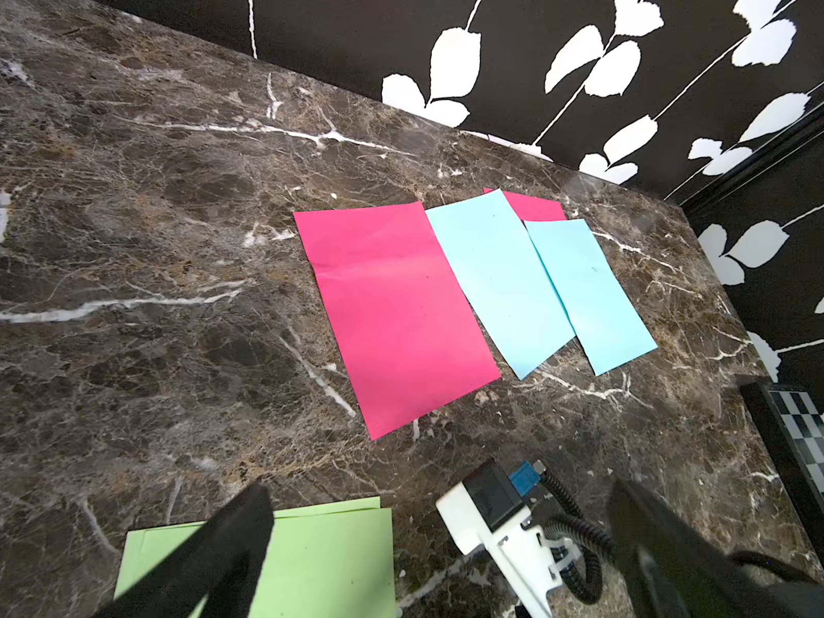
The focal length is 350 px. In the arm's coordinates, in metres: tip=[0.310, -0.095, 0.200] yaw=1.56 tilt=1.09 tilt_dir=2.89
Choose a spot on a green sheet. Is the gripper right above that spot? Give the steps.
Green sheet: at (326, 573)
Going straight down, the gripper lands at: (321, 520)
Offset right in the picture ~ 0.008 m
Offset up in the picture ~ -0.028 m
Picture right, in the arm's axes = (cos(yaw), sin(yaw)) = (cos(1.56), sin(1.56)) = (0.011, 1.000)
Picture up, in the arm's axes = (-sin(yaw), cos(yaw)) = (-1.000, 0.011)
Move = offset right * picture right + offset up * picture up = 0.008 * (0.011, 1.000) + (-0.028) * (-1.000, 0.011) = (0.028, 0.008) m
Target = tip + move = (0.310, -0.095) + (0.028, 0.008) = (0.338, -0.087) m
Length of the move = sqrt(0.028**2 + 0.008**2) = 0.029 m
Lined up (within 0.02 m)? 0.029 >= 0.02, so no
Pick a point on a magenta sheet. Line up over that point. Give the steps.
Magenta sheet: at (409, 336)
Going straight down, the gripper lands at: (321, 520)
Offset right in the picture ~ 0.055 m
Offset up in the picture ~ 0.142 m
Picture right, in the arm's axes = (cos(yaw), sin(yaw)) = (cos(1.56), sin(1.56)) = (0.011, 1.000)
Picture up, in the arm's axes = (-sin(yaw), cos(yaw)) = (-1.000, 0.011)
Move = offset right * picture right + offset up * picture up = 0.055 * (0.011, 1.000) + 0.142 * (-1.000, 0.011) = (-0.141, 0.057) m
Target = tip + move = (0.310, -0.095) + (-0.141, 0.057) = (0.169, -0.038) m
Length of the move = sqrt((-0.141)**2 + 0.057**2) = 0.152 m
Lined up already (within 0.02 m)? 0.152 >= 0.02, so no
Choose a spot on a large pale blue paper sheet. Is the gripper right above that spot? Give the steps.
Large pale blue paper sheet: at (481, 233)
Going straight down, the gripper lands at: (321, 520)
Offset right in the picture ~ 0.145 m
Offset up in the picture ~ 0.295 m
Picture right, in the arm's axes = (cos(yaw), sin(yaw)) = (cos(1.56), sin(1.56)) = (0.011, 1.000)
Picture up, in the arm's axes = (-sin(yaw), cos(yaw)) = (-1.000, 0.011)
Move = offset right * picture right + offset up * picture up = 0.145 * (0.011, 1.000) + 0.295 * (-1.000, 0.011) = (-0.293, 0.148) m
Target = tip + move = (0.310, -0.095) + (-0.293, 0.148) = (0.017, 0.053) m
Length of the move = sqrt((-0.293)**2 + 0.148**2) = 0.328 m
Lined up (within 0.02 m)? 0.328 >= 0.02, so no
